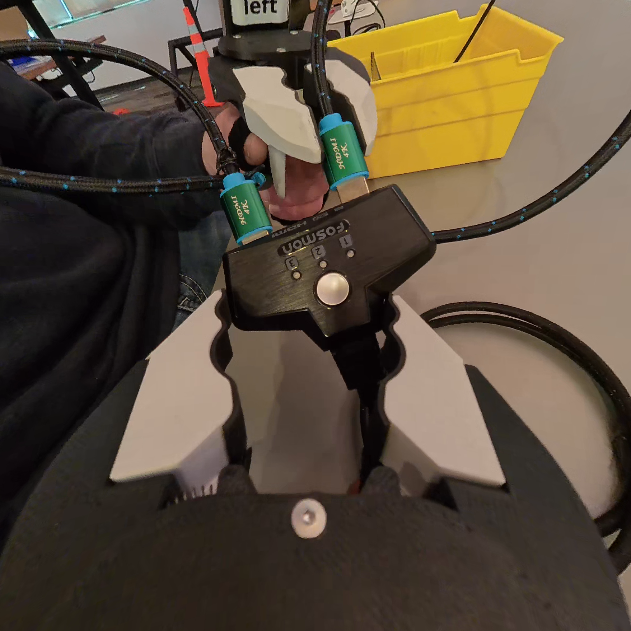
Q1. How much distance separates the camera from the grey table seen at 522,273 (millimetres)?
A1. 244

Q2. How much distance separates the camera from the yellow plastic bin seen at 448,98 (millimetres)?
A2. 294

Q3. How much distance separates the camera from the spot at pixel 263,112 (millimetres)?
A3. 143

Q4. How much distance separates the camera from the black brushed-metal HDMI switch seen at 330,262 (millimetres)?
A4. 131

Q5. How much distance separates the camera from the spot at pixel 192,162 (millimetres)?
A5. 266

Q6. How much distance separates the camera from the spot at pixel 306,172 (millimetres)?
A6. 219

